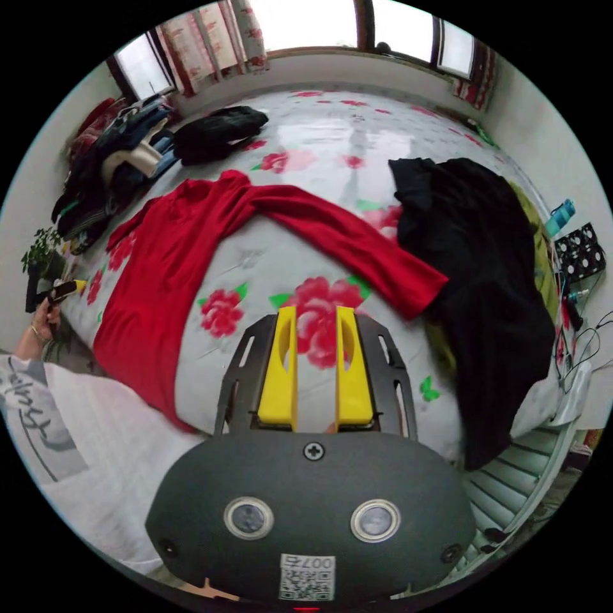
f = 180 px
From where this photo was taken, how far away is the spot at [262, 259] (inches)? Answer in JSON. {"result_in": 10.9}
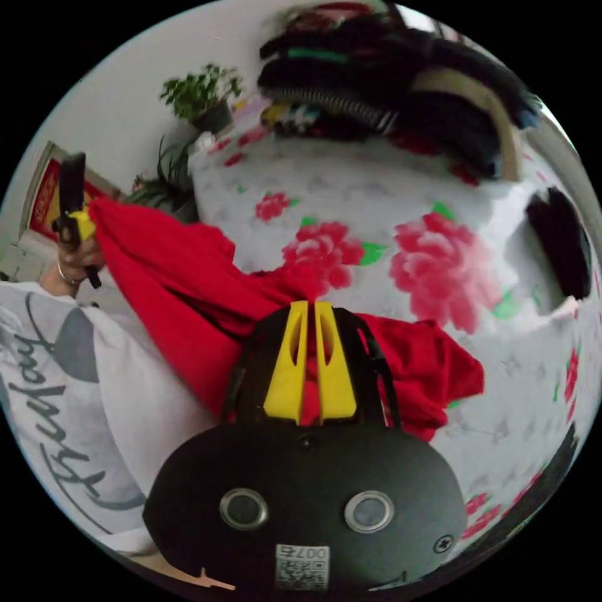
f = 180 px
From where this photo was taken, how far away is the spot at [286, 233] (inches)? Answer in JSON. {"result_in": 11.2}
